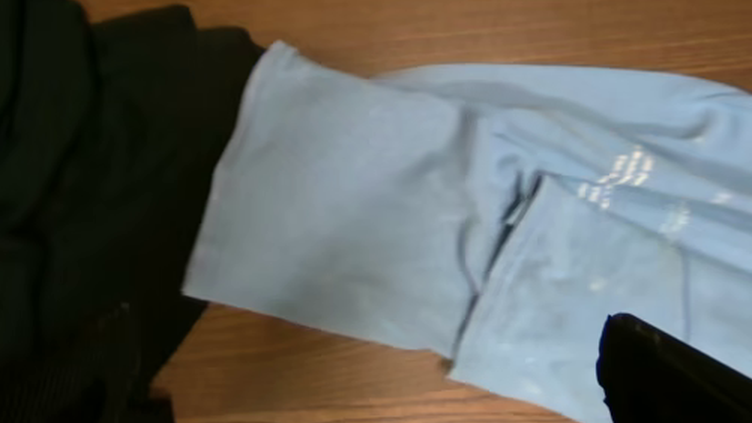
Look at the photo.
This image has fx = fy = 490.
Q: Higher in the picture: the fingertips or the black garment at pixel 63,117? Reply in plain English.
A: In the picture, the black garment at pixel 63,117 appears higher than the fingertips.
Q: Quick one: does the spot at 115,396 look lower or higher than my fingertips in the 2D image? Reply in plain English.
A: The spot at 115,396 is lower in the 2D image.
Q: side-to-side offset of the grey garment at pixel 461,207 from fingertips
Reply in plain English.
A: Should be 0.066m to the right.
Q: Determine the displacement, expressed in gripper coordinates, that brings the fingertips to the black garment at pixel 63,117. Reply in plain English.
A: It's 0.203m to the left, 0.045m down and 0.230m forward in the gripper's frame.
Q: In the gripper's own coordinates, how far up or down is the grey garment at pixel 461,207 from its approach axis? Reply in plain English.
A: The gripper's vertical error to the grey garment at pixel 461,207, expressed in its own frame, is 0.113m down.
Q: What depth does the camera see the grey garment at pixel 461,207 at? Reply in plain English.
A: 0.350m.
